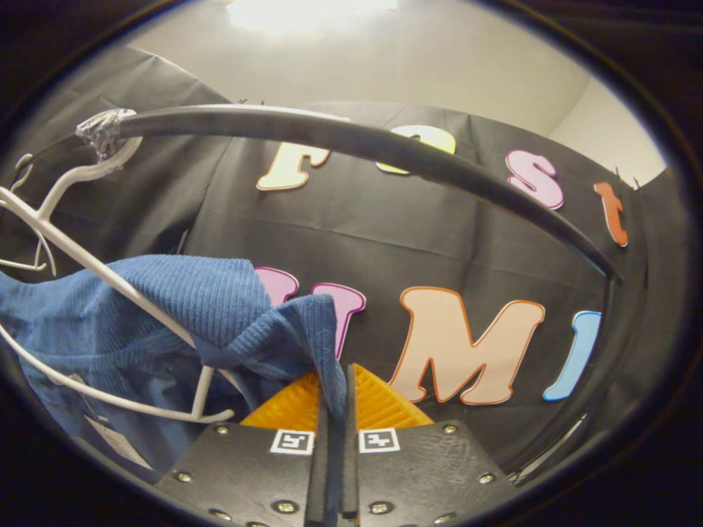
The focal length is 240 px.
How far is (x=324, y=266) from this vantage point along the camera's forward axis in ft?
1.710

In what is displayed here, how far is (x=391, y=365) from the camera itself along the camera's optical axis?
432mm

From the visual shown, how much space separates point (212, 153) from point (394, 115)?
71.2cm

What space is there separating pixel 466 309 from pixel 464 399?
240 millimetres

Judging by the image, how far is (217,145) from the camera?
72.2 centimetres

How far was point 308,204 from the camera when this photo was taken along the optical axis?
59.1cm

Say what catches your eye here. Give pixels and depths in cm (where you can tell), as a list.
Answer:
- rail (381,151): 8.4 cm
- white hanger (87,260)

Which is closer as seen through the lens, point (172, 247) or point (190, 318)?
point (190, 318)

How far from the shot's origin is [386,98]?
0.762 meters

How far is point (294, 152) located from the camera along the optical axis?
26.63 inches

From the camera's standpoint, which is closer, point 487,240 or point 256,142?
point 487,240

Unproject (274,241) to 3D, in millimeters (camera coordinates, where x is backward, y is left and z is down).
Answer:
(-570, 194, -63)

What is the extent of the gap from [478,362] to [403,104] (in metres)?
0.987

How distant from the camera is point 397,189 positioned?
56.1 cm

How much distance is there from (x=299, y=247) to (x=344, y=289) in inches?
6.52

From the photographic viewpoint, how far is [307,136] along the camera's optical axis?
3.12 inches

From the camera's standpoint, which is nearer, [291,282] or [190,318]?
[190,318]

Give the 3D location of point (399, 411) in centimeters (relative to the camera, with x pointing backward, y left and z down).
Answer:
(-8.1, -2.2, 7.2)
